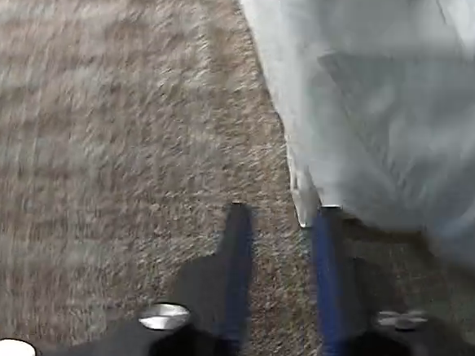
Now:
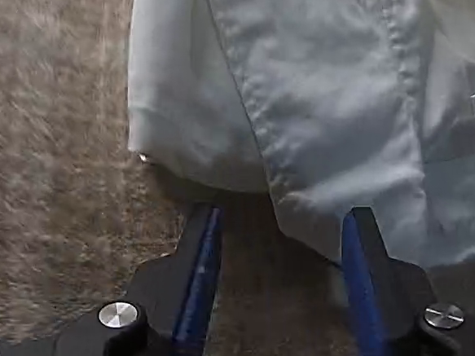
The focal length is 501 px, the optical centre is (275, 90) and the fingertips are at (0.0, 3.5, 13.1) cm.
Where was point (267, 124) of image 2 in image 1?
[410, 182]
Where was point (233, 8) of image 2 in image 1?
[366, 105]
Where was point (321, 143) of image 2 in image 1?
[452, 183]
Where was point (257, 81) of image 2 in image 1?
[396, 153]
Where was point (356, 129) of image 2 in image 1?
out of view
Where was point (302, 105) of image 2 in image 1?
[434, 160]
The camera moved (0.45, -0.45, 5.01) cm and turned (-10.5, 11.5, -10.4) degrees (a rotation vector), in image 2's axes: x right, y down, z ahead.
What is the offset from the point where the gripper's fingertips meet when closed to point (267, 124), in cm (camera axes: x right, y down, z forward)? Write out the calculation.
Same point in image 1: (410, 182)
Lens distortion: too large to triangulate
Depth ~ 13.6 cm
Right of the camera = (x - centre x) * depth / focal length = (267 - 275) * 13.6 / 501 = -0.2 cm
Down from the camera = (y - centre y) * depth / focal length = (124 - 90) * 13.6 / 501 = 0.9 cm
Offset = (right, down, depth) - fingertips = (-0.2, 0.9, 13.6) - (0.0, 3.5, 13.1) = (-0.2, -2.6, 0.5) cm
Between the fingers? no
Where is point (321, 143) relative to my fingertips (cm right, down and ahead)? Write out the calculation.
Same point in image 1: (452, 183)
Lens distortion: too large to triangulate
Depth ~ 14.0 cm
Right of the camera = (x - centre x) * depth / focal length = (321 - 275) * 14.0 / 501 = 1.3 cm
Down from the camera = (y - centre y) * depth / focal length = (143 - 90) * 14.0 / 501 = 1.5 cm
Offset = (right, down, depth) - fingertips = (1.3, 1.5, 14.0) - (0.0, 3.5, 13.1) = (1.3, -2.0, 0.9) cm
Between the fingers? maybe
